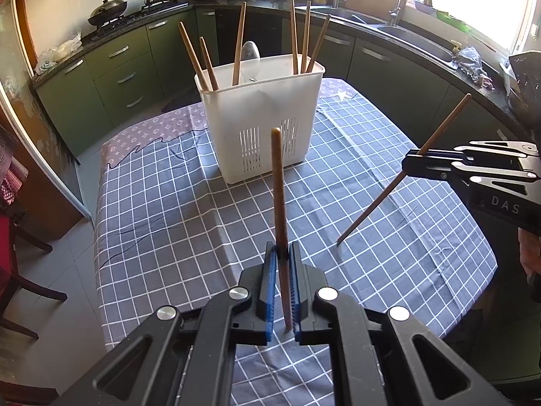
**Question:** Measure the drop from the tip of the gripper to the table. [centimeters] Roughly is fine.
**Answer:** 14

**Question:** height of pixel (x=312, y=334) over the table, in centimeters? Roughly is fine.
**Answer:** 19

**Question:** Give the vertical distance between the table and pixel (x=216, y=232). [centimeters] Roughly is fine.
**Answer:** 0

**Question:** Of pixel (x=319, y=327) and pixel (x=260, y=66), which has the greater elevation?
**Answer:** pixel (x=319, y=327)

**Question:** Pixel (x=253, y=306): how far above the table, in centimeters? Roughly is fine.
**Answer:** 18

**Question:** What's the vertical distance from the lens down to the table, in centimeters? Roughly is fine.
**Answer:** 27

